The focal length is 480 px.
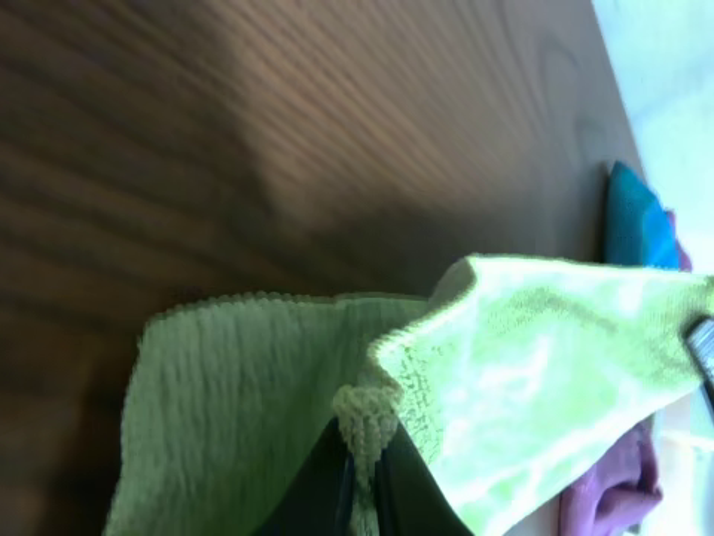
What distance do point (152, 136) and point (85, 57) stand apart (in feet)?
0.07

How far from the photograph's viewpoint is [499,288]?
0.577ft

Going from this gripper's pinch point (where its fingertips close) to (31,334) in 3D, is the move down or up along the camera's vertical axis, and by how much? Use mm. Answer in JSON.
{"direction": "up", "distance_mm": 21}

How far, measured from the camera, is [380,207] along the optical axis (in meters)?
0.18

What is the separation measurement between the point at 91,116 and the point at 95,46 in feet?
0.05

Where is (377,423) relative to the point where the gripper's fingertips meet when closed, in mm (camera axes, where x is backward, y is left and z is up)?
(15, -3, 8)

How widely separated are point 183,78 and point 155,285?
5.0 centimetres

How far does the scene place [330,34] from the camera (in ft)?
0.51

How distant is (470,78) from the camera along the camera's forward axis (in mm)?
233

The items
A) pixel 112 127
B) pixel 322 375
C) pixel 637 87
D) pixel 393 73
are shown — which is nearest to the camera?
pixel 112 127

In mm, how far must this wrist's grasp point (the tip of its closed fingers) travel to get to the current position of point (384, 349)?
34

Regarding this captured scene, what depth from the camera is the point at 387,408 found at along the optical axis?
8.3cm

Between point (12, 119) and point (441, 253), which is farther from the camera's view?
point (441, 253)

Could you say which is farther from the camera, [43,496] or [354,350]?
[354,350]

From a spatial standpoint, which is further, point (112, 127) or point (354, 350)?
point (354, 350)

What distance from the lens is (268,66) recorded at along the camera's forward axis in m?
0.14

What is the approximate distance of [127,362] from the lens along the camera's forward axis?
11.1 centimetres

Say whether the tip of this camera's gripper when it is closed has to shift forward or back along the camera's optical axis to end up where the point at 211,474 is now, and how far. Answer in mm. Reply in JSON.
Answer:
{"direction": "forward", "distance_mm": 27}

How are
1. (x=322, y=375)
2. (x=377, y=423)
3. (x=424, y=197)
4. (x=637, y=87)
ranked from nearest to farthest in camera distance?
(x=377, y=423) < (x=322, y=375) < (x=424, y=197) < (x=637, y=87)

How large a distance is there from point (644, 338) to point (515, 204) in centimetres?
10.8

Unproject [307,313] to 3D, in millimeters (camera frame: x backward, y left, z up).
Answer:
(-146, 15, -14)

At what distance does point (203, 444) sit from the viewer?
121 mm

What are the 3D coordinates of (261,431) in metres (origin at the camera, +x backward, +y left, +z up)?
(-0.132, 0.026, -0.045)

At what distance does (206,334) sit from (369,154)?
9.0 centimetres

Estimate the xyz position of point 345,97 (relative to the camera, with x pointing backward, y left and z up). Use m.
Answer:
(-0.163, 0.004, 0.057)

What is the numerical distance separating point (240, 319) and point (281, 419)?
3.2 centimetres

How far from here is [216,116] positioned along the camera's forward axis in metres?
0.12
